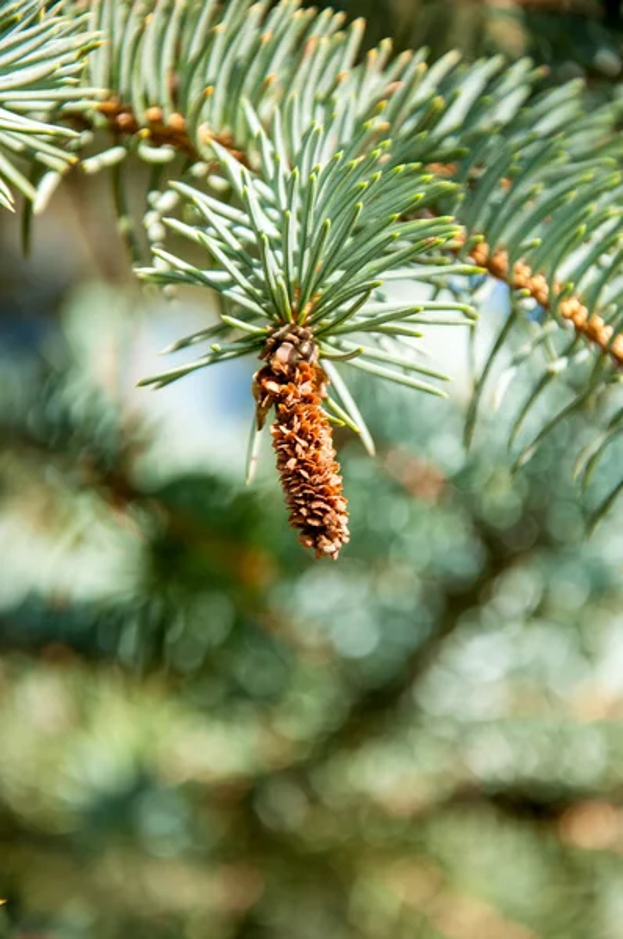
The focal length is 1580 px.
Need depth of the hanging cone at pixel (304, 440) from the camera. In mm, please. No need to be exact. It's about 196 mm away.
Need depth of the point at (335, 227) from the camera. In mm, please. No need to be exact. It's about 204 mm away.
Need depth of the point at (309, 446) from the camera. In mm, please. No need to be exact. It's about 196 mm away.
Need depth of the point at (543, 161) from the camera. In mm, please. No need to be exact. It's about 236 mm away.
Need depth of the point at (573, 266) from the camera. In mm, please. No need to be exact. It's about 231 mm away.
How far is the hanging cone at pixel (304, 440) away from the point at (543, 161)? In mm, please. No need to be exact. About 68 mm, straight-line.
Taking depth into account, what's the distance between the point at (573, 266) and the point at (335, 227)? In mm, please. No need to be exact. Best guess: 44 mm.
